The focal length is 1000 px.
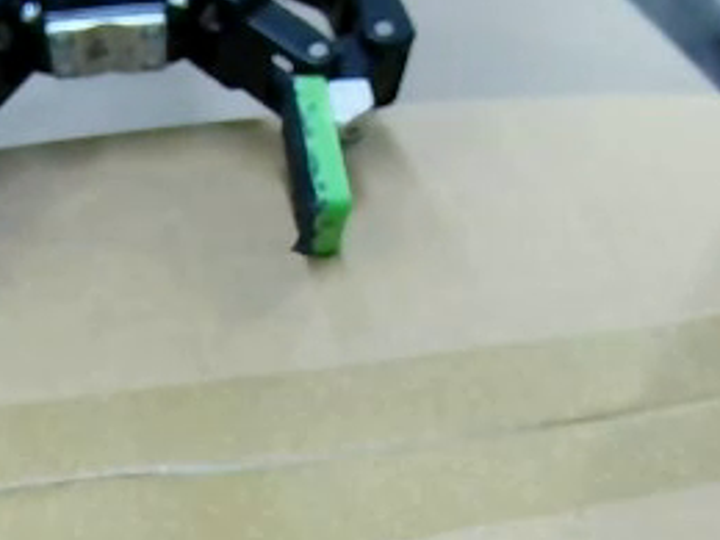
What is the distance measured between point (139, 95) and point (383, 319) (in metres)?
0.323

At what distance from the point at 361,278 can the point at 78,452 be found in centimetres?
7.9

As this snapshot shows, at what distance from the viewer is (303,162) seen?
0.771 feet

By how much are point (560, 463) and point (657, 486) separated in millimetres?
21

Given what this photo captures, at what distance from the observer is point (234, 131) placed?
0.906 feet

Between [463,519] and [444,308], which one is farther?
[444,308]

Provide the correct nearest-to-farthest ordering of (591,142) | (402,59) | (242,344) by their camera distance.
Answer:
(242,344) < (402,59) < (591,142)

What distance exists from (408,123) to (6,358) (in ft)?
0.445

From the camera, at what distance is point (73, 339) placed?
8.30 inches

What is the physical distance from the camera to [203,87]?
0.516 meters

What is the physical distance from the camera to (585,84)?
21.55 inches

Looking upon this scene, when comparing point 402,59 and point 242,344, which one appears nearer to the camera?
point 242,344

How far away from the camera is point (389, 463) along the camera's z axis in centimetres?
19.2

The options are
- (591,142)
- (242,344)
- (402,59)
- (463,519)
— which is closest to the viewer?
(463,519)

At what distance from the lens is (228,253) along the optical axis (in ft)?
0.779

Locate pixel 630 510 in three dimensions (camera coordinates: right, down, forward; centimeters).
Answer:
(5.4, 4.5, 18.9)

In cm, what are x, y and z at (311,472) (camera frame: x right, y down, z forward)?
(-0.9, 3.8, 18.9)

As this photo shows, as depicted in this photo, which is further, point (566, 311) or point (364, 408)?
point (566, 311)

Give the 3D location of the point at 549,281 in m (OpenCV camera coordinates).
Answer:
(0.045, 0.002, 0.240)

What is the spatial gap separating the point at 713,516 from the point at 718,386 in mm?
38

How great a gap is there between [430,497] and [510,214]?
0.095m

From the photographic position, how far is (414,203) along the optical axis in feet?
0.850

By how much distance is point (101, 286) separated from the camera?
0.738 feet
